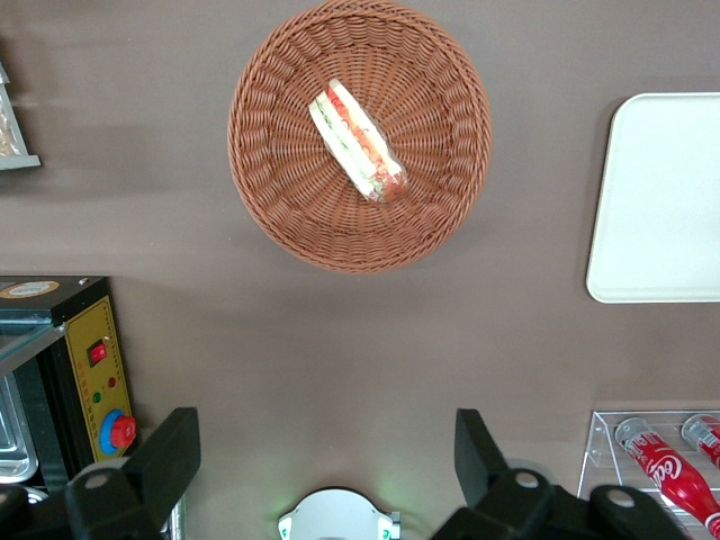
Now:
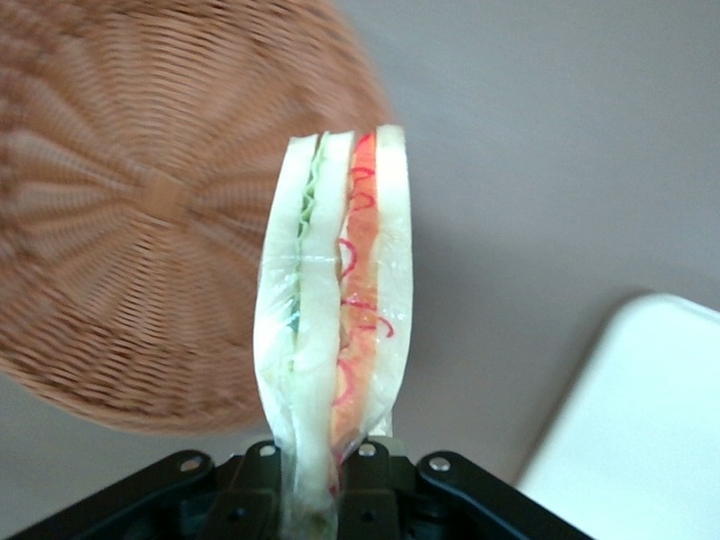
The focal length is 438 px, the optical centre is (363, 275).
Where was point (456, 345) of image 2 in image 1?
[530, 168]
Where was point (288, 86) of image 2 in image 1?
[403, 62]
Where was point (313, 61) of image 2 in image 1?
[419, 44]
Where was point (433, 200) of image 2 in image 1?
[493, 93]
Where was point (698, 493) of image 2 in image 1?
[693, 201]
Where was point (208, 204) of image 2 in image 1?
hidden
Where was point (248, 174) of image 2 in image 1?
[395, 116]
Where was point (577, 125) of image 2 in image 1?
[555, 22]
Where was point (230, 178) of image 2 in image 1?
[386, 122]
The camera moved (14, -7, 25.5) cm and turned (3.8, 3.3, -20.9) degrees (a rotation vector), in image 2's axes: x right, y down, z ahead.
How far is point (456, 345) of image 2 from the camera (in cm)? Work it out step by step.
Same point in image 1: (530, 168)
Lens distortion: small
Corrected for the turn = (530, 168) rotated by (-3.8, -3.3, 20.9) degrees = (522, 259)
Shift in y = 259 - 345 = -86 px
Pixels from centre = 259 - 275 = -16 px
Depth = (focal length · move down - pixels from centre · move ahead) / shift = (438 · (-7) - (-16) · 25.5) / (-86) = (-3066 - (-408)) / (-86) = -2658 / (-86) = 30.9 cm
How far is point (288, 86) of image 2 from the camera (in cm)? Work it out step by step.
Same point in image 1: (403, 62)
Lens distortion: small
Corrected for the turn = (403, 62) rotated by (-3.8, -3.3, 20.9) degrees = (443, 120)
Shift in x = 443 - 288 = 155 px
Pixels from centre = 443 - 363 = 80 px
Depth = (focal length · move right - pixels from centre · move ahead) / shift = (438 · 14 - 80 · 25.5) / 155 = (6132 - 2040) / 155 = 4092 / 155 = 26.4 cm
